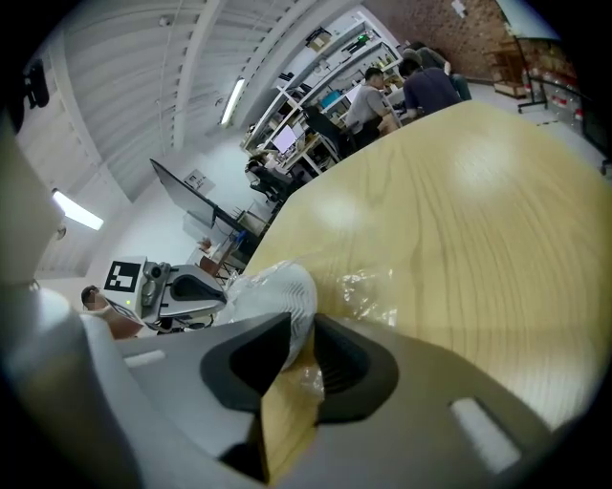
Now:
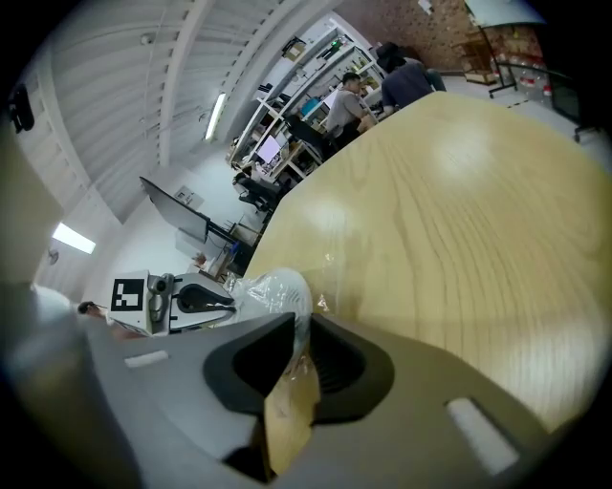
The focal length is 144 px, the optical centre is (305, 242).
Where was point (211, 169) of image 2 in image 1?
[225, 154]
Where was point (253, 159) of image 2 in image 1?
[268, 147]
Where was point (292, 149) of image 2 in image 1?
[308, 141]
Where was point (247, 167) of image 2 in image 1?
[261, 155]
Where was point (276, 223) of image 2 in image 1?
[283, 219]
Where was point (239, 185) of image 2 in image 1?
[251, 173]
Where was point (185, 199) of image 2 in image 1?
[196, 182]
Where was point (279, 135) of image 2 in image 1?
[296, 125]
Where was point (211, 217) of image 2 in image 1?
[220, 204]
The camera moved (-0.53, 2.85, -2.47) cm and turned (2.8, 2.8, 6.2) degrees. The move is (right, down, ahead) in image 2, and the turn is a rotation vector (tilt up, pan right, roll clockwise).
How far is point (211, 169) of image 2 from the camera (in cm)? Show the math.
Same point in image 1: (225, 154)
Lens distortion: too large to triangulate
Estimated depth ~ 297.7 cm
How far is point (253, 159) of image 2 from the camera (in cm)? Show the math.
Same point in image 1: (268, 147)
Lens distortion: too large to triangulate
Estimated depth ~ 325.3 cm
